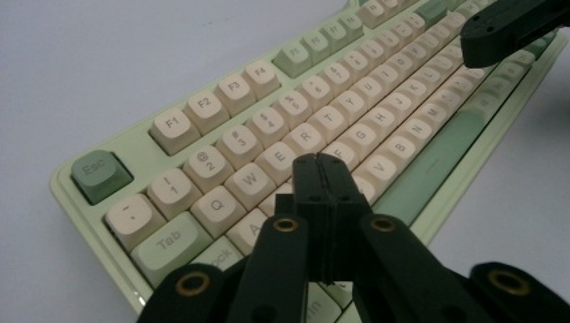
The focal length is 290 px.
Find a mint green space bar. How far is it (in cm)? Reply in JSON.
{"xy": [402, 202], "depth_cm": 13.7}
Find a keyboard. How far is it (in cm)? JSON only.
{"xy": [363, 93], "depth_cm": 17.2}
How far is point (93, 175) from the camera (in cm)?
12.0
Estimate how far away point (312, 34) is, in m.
0.19
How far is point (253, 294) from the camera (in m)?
0.05
